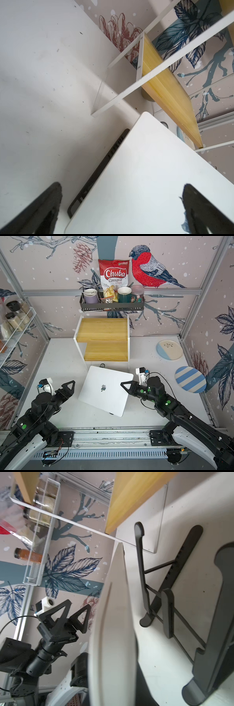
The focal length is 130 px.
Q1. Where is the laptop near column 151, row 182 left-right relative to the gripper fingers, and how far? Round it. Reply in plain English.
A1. It comes to 4 cm to the right.

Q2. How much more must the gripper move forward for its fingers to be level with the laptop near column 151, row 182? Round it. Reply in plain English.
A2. About 7 cm, forward only.

